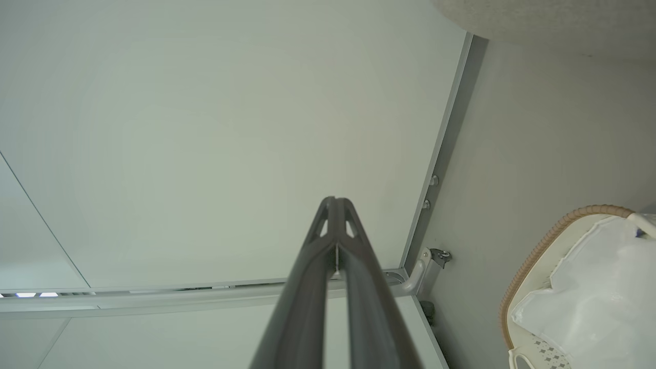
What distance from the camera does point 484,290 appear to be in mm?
616

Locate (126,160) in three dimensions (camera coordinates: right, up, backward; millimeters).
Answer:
(-520, 60, -635)

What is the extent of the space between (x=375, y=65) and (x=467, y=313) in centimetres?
69.6

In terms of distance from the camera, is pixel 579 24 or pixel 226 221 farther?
pixel 226 221

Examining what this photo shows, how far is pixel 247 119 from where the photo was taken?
2.041 ft

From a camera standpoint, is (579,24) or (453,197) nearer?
(579,24)

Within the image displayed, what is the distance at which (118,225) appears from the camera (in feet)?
2.396

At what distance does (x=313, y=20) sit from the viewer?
52.8cm

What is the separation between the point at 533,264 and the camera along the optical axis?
13.81 inches

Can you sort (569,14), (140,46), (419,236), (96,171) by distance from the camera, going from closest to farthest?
(569,14)
(140,46)
(96,171)
(419,236)

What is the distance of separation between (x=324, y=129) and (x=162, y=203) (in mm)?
509

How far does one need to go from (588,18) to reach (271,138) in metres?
0.590

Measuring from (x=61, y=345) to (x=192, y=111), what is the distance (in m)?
0.750

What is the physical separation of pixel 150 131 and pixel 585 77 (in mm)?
877

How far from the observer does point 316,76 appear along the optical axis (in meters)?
0.586

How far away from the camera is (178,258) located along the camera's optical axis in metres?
0.826

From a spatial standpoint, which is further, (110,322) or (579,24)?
(110,322)

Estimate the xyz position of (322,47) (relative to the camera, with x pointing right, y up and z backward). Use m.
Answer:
(-0.013, 0.303, -0.556)

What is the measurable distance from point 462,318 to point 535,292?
0.415m

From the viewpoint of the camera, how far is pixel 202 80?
0.567 metres

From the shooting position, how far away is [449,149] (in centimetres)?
74.0

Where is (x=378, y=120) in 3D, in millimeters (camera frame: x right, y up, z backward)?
(131, 163, -653)

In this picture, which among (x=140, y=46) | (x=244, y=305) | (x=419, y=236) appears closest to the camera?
(x=140, y=46)
